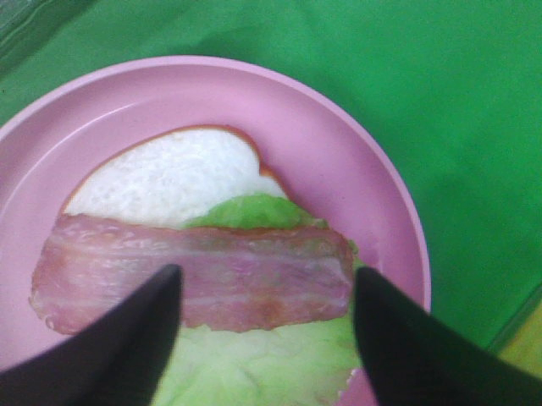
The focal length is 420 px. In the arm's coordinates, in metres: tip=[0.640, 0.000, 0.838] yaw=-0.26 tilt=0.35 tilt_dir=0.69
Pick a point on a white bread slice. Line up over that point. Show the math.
White bread slice: at (170, 178)
Spot straight below the gripper: (239, 251)
Gap right in the image: about -0.028 m
Gap up in the image: about 0.031 m
Image right, in the arm's axes = (cos(yaw), sin(yaw)) = (cos(-0.26), sin(-0.26)) = (0.966, -0.257)
Image up, in the arm's axes = (-sin(yaw), cos(yaw)) = (0.257, 0.966)
Move = gap right * image right + gap up * image up = -0.028 * (0.966, -0.257) + 0.031 * (0.257, 0.966) = (-0.019, 0.037) m
New position = tip + move = (0.640, 0.000) + (-0.019, 0.037) = (0.621, 0.037) m
Distance to move = sqrt((-0.019)^2 + 0.037^2) = 0.042 m
Lined up before moving (within 0.02 m)? 0.042 >= 0.02, so no
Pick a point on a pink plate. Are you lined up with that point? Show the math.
Pink plate: at (339, 144)
Spot straight below the gripper: (239, 251)
Gap right in the image: about 0.046 m
Gap up in the image: about 0.045 m
Image right, in the arm's axes = (cos(yaw), sin(yaw)) = (cos(-0.26), sin(-0.26)) = (0.966, -0.257)
Image up, in the arm's axes = (-sin(yaw), cos(yaw)) = (0.257, 0.966)
Move = gap right * image right + gap up * image up = 0.046 * (0.966, -0.257) + 0.045 * (0.257, 0.966) = (0.056, 0.032) m
New position = tip + move = (0.640, 0.000) + (0.056, 0.032) = (0.696, 0.032) m
Distance to move = sqrt(0.056^2 + 0.032^2) = 0.064 m
Lined up (within 0.02 m)? 0.064 >= 0.02, so no
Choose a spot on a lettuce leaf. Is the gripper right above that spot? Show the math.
Lettuce leaf: at (255, 372)
Spot straight below the gripper: (239, 251)
Gap right in the image: about 0.007 m
Gap up in the image: about -0.054 m
Image right, in the arm's axes = (cos(yaw), sin(yaw)) = (cos(-0.26), sin(-0.26)) = (0.966, -0.257)
Image up, in the arm's axes = (-sin(yaw), cos(yaw)) = (0.257, 0.966)
Move = gap right * image right + gap up * image up = 0.007 * (0.966, -0.257) + (-0.054) * (0.257, 0.966) = (-0.007, -0.054) m
New position = tip + move = (0.640, 0.000) + (-0.007, -0.054) = (0.633, -0.054) m
Distance to move = sqrt((-0.007)^2 + (-0.054)^2) = 0.054 m
Lined up (within 0.02 m)? 0.054 >= 0.02, so no
